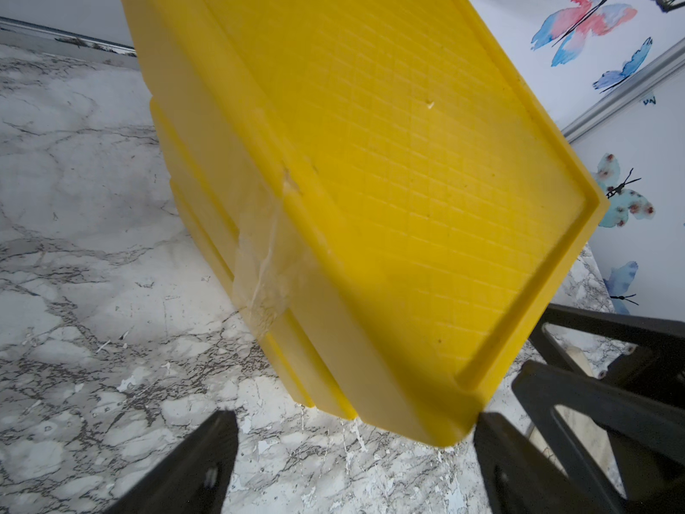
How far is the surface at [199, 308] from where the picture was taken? It's roughly 27.5 centimetres from the lens.
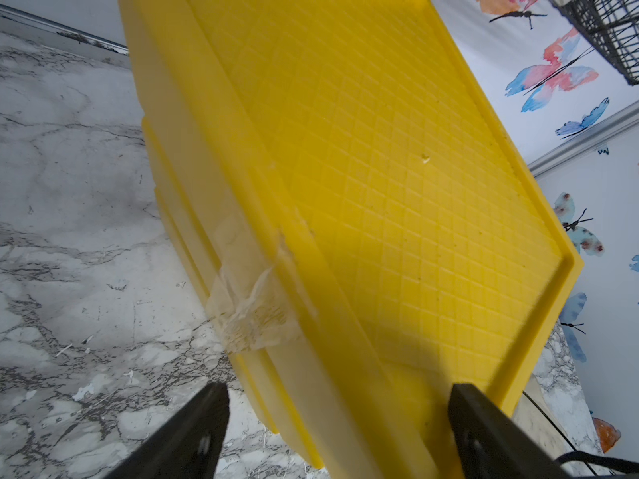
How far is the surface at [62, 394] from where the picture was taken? It's roughly 21.3 centimetres from the lens.
